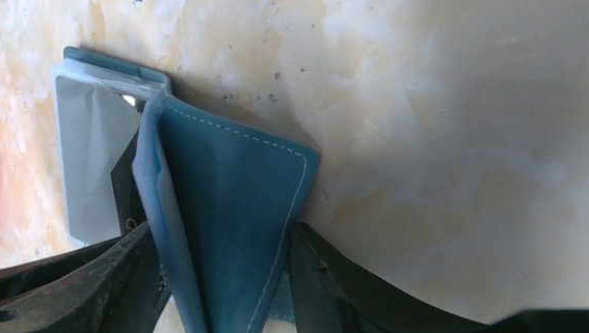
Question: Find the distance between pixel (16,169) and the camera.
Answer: 12 inches.

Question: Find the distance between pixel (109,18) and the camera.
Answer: 8 inches.

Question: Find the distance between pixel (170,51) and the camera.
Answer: 7 inches.

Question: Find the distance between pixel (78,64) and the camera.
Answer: 7 inches.

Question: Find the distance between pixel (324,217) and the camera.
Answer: 6 inches.

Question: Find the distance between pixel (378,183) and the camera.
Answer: 5 inches.

